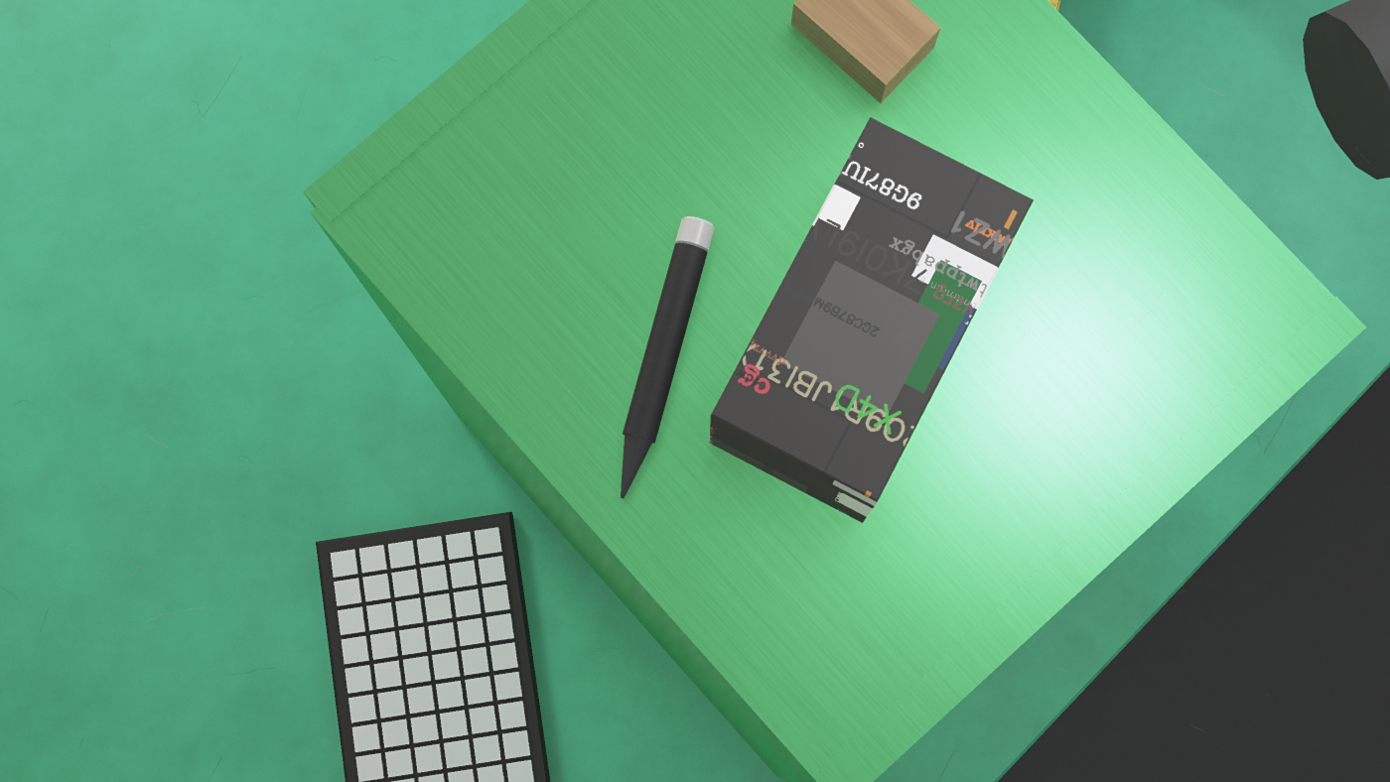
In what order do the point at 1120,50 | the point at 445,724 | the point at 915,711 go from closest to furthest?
the point at 915,711
the point at 445,724
the point at 1120,50

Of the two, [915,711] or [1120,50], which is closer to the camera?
[915,711]

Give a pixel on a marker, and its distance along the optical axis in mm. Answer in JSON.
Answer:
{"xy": [664, 344], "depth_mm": 852}

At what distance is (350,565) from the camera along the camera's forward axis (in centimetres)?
137.7

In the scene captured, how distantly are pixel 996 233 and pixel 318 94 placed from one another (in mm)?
764

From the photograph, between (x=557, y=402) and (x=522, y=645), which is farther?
(x=522, y=645)

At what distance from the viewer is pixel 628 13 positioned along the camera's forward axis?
2.922 feet

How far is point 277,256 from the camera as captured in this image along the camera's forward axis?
1430 mm

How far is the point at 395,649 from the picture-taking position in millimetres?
1368

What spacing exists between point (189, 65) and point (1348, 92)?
789 millimetres

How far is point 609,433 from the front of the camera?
2.823 feet

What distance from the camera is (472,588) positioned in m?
1.377

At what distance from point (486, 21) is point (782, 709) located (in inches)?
29.41

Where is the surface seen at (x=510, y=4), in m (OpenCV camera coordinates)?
(-0.127, -0.268, 1.460)

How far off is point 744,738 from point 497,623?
0.577ft

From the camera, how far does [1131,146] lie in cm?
88.0

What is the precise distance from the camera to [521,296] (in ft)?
2.855

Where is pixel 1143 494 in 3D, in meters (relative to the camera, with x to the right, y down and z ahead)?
(0.182, 0.042, 0.855)
